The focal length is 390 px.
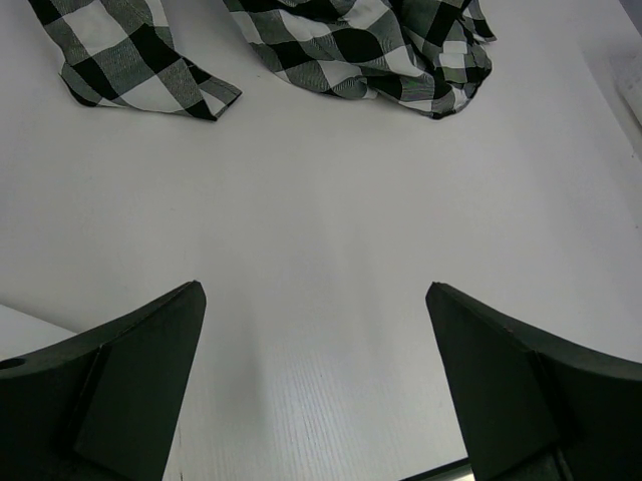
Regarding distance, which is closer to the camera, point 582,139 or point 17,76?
point 17,76

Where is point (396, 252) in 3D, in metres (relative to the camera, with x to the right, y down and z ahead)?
(0.077, 0.008, 0.404)

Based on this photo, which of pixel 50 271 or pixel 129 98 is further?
pixel 129 98

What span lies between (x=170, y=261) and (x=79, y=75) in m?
0.191

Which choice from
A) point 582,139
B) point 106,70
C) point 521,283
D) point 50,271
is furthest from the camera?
point 582,139

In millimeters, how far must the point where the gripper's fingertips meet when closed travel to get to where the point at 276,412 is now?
212

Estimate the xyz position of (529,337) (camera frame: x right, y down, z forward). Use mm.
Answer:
(49, 22, 92)

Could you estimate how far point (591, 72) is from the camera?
612 millimetres

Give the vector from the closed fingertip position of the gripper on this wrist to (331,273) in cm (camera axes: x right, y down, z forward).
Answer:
(1.1, 0.9, 22.8)

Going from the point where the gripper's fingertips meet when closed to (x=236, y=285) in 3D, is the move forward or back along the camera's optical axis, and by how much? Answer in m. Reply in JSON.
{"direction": "forward", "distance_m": 0.201}

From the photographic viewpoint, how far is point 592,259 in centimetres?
46.7

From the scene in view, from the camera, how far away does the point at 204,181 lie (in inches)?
14.94

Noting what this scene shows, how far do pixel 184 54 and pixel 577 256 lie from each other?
51.1cm

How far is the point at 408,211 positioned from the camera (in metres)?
0.426

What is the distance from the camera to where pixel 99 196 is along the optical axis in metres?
0.349

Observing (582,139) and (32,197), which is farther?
(582,139)

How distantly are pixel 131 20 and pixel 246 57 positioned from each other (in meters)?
0.136

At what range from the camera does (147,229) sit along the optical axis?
13.76 inches

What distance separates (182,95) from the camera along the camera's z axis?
0.377 meters

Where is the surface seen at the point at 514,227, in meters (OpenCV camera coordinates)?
(0.224, -0.019, 0.455)

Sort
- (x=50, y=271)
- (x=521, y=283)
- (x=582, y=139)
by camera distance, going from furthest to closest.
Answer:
(x=582, y=139) → (x=521, y=283) → (x=50, y=271)

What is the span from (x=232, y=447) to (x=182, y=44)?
0.413 meters

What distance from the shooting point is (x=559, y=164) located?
1.687 feet

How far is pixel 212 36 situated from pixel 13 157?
9.58 inches

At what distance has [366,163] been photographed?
0.436 metres

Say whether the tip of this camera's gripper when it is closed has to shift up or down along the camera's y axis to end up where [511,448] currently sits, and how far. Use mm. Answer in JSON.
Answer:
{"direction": "down", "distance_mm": 28}

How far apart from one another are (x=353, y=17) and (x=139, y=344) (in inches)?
16.01
